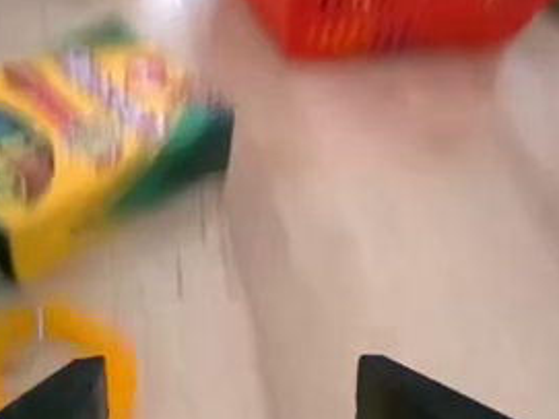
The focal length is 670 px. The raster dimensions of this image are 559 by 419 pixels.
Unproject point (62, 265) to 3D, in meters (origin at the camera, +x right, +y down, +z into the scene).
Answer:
(-0.072, 0.018, 0.214)

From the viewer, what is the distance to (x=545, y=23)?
0.395 m

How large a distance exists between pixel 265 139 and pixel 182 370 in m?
0.115

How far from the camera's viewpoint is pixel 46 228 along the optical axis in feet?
0.646

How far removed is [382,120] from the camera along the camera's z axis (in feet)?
1.003

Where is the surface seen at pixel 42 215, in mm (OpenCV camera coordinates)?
(-71, 2, 193)

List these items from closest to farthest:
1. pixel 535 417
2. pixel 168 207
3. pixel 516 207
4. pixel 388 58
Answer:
pixel 535 417, pixel 168 207, pixel 516 207, pixel 388 58

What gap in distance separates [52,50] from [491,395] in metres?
0.195

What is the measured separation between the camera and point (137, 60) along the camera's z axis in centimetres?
25.3

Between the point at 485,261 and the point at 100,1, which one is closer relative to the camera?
the point at 485,261

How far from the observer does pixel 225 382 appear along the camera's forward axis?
19.8cm

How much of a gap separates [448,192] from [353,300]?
74 mm

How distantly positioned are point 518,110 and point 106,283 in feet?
0.701

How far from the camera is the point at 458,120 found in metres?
0.317

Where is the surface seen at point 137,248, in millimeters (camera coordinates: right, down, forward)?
(-49, 13, 226)

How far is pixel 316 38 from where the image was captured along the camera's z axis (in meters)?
0.311

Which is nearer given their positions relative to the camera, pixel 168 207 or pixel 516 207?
pixel 168 207

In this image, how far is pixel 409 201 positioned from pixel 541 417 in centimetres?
9.4

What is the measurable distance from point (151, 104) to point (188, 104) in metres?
0.013

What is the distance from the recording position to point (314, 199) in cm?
26.2

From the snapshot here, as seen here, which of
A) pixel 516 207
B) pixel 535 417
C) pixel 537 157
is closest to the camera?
pixel 535 417

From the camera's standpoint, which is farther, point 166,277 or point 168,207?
point 168,207

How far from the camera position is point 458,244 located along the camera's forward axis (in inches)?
10.29
